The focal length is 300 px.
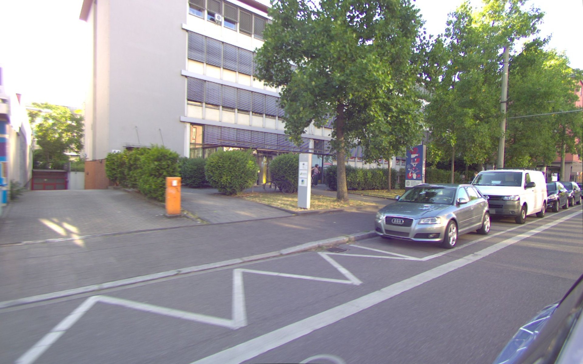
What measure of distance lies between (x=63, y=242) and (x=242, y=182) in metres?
8.27

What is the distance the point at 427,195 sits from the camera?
8901 millimetres

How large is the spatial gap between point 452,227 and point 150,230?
7.08 meters

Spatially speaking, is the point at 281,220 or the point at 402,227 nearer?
the point at 402,227

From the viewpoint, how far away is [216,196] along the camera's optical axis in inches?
533

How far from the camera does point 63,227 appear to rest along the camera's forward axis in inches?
288

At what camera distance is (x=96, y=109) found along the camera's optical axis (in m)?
23.4

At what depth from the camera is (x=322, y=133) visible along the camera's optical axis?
106 ft

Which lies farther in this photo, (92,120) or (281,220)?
(92,120)

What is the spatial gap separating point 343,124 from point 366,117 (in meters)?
0.98

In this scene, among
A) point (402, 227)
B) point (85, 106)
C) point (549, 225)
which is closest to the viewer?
point (402, 227)

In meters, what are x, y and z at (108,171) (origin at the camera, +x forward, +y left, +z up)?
(18.11, 10.74, 0.41)

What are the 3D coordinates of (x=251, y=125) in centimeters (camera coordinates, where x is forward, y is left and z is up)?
(2622, 315, 443)

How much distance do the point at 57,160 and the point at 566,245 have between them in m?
51.9

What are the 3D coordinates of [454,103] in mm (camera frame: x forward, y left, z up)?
(19432, -10736, 4637)

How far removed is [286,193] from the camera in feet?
52.0

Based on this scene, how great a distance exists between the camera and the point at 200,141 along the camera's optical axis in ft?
78.1

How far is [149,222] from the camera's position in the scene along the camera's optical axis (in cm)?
816

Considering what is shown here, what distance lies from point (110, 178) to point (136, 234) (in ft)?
44.3

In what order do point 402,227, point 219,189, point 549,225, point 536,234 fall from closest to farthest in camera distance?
point 402,227 < point 536,234 < point 549,225 < point 219,189

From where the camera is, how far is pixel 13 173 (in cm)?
1248

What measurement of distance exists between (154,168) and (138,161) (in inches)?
84.9

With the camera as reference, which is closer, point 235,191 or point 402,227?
point 402,227
